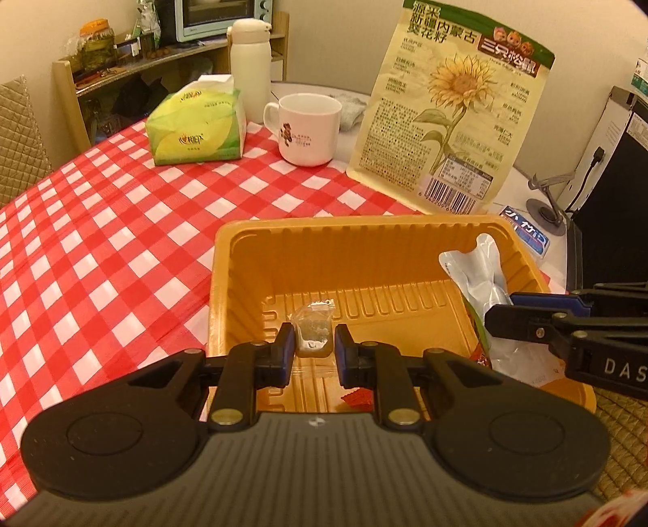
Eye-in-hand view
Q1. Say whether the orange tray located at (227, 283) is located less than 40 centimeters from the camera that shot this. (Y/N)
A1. Y

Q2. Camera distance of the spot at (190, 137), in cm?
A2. About 36.0 centimeters

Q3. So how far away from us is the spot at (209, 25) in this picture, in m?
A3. About 0.854 meters

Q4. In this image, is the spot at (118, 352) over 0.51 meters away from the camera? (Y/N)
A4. N

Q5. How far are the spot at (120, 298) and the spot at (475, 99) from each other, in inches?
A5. About 17.3 inches

